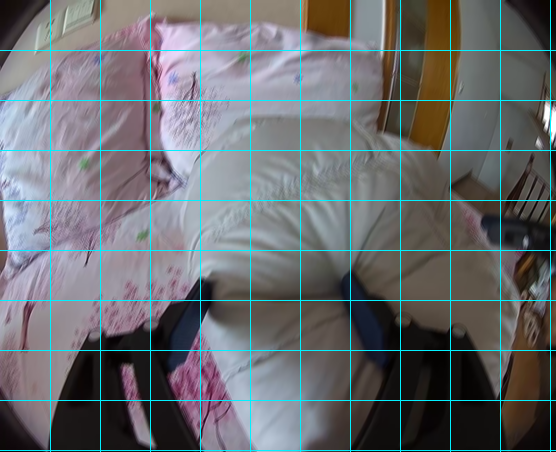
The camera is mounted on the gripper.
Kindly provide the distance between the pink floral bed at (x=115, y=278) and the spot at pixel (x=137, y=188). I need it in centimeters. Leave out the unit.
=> 17.8
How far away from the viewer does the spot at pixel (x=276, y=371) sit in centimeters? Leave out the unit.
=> 7.9
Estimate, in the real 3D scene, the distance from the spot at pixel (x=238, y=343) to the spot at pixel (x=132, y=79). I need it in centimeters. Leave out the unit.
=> 44.3
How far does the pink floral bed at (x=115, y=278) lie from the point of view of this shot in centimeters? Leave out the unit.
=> 22.2
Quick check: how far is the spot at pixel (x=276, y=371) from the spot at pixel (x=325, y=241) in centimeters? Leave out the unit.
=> 7.2
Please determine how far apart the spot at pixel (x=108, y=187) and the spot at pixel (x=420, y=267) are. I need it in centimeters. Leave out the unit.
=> 42.3
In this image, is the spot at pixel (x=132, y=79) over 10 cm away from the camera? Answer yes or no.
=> Yes.
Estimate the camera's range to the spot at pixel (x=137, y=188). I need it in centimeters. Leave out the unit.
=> 32.7
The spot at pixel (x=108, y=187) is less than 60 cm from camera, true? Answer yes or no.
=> Yes.
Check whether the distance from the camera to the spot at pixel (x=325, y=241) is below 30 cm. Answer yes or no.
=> Yes.
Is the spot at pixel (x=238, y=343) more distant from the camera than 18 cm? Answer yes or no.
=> No.
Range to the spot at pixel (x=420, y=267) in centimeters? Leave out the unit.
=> 11.1
